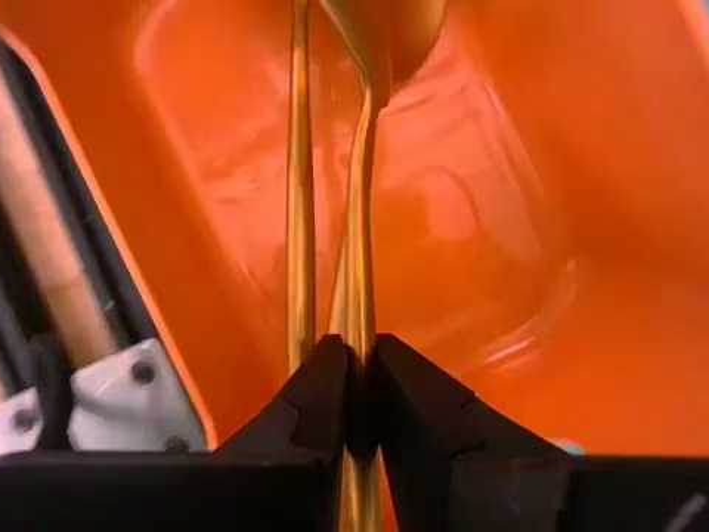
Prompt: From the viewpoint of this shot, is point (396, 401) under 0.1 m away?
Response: Yes.

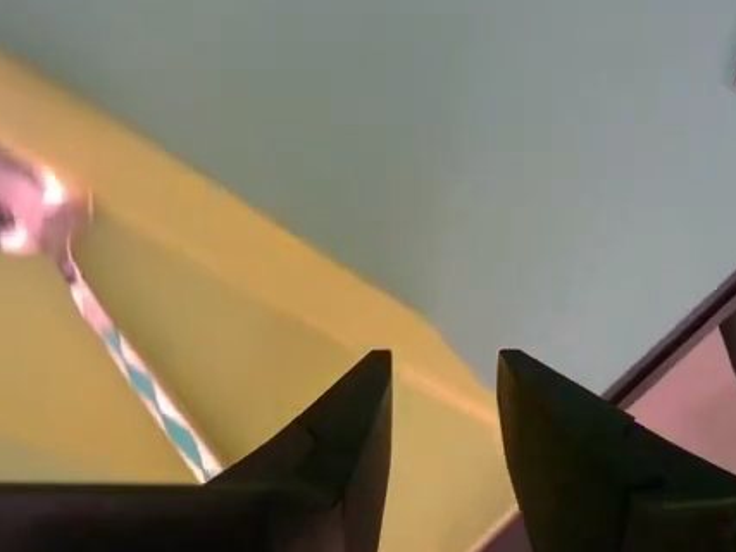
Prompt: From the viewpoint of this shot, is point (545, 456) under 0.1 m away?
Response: Yes.

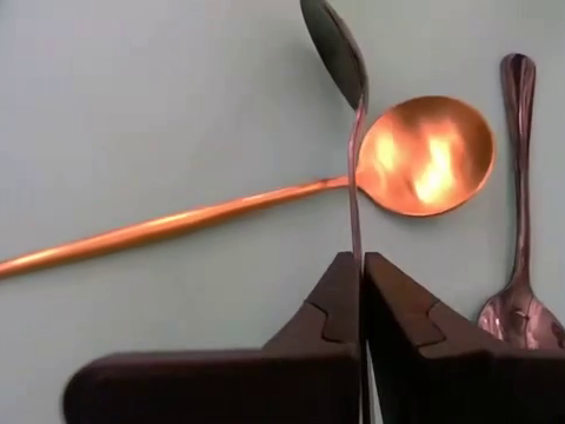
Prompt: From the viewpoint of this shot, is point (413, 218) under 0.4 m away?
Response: Yes.

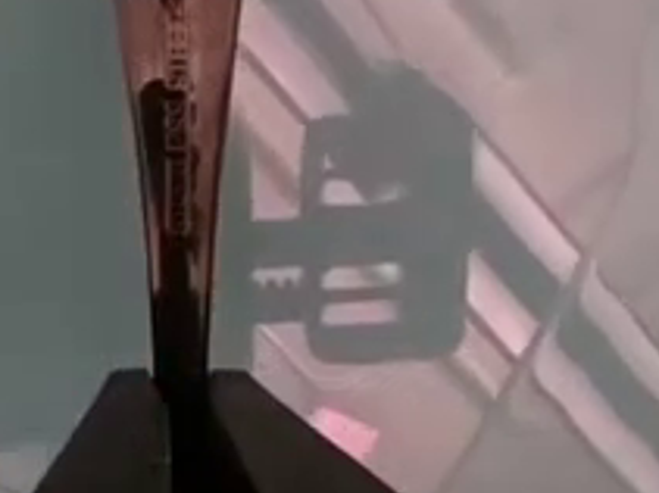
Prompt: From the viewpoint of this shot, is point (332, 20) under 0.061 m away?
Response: No.

